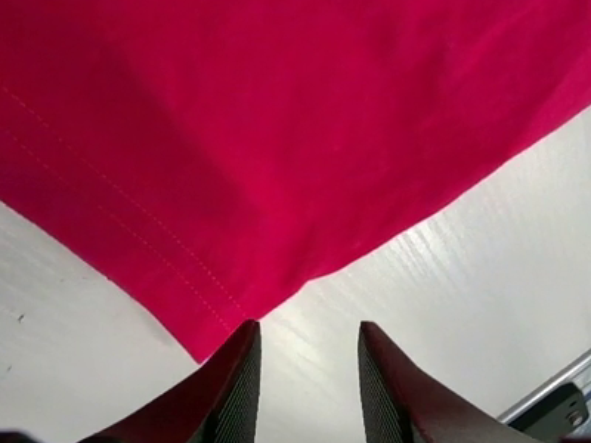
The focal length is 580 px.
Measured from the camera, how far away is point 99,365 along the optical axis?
0.608ft

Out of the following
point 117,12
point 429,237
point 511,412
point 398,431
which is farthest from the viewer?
point 511,412

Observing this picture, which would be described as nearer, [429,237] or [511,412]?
[429,237]

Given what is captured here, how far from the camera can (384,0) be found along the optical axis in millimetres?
145

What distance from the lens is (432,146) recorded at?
0.17 metres

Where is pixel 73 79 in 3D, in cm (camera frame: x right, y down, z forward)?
(-4.7, -3.0, 12.7)

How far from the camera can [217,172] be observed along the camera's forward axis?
155mm

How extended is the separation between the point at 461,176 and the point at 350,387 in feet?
0.40

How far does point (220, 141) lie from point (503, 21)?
8.4cm

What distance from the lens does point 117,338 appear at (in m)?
0.18

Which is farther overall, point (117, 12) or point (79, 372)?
point (79, 372)

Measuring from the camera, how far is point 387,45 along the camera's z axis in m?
0.15

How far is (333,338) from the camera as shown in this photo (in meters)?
0.23

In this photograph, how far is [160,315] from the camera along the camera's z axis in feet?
0.57

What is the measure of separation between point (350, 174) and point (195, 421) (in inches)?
4.10

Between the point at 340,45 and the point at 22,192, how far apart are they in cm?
8.4

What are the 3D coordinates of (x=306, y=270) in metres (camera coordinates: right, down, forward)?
(0.004, 0.016, 0.189)

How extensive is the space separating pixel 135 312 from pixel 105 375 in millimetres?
29

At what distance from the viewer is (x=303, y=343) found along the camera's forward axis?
22.4 centimetres

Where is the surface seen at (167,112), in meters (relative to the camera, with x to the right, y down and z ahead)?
(-0.030, -0.025, 0.140)

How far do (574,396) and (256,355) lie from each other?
13.40 inches

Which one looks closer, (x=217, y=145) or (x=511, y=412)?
(x=217, y=145)

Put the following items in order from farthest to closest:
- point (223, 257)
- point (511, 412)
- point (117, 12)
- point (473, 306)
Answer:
point (511, 412) → point (473, 306) → point (223, 257) → point (117, 12)
